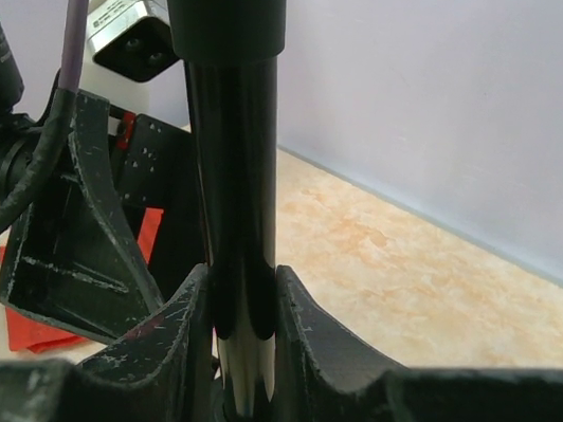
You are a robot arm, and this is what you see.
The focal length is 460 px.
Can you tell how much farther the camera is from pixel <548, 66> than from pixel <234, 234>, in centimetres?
40.2
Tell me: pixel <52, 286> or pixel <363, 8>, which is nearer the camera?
pixel <52, 286>
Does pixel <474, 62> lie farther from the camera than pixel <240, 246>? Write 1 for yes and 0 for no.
1
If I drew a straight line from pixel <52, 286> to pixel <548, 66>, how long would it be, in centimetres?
54.3
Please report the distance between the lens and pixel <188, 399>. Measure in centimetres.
8.8
